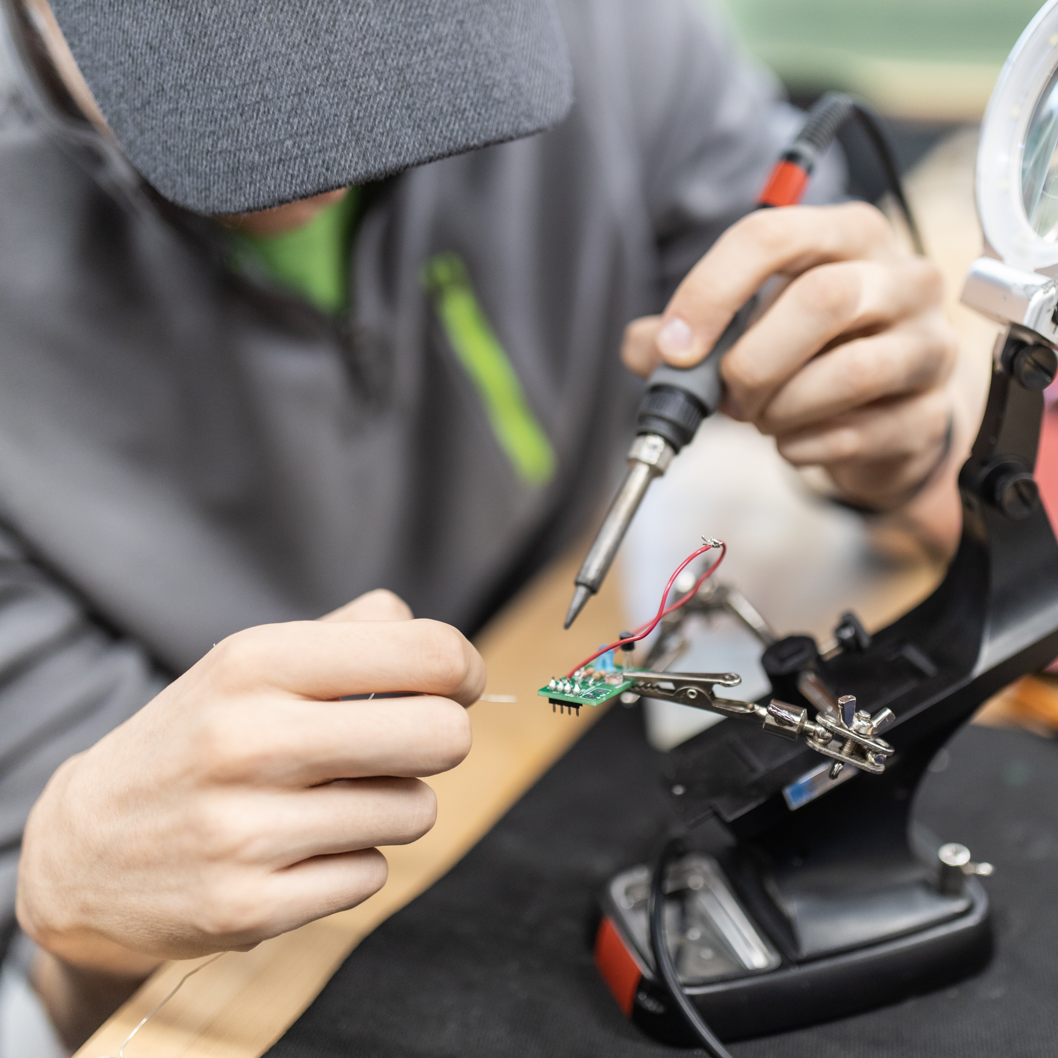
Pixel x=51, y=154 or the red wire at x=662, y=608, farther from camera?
pixel x=51, y=154
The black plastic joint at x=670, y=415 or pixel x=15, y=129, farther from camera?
pixel x=15, y=129
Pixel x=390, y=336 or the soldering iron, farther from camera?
pixel x=390, y=336
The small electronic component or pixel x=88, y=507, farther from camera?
pixel x=88, y=507
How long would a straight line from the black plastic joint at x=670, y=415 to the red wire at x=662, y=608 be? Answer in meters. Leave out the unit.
0.053
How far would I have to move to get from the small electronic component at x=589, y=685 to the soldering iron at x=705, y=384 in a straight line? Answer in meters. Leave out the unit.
0.093
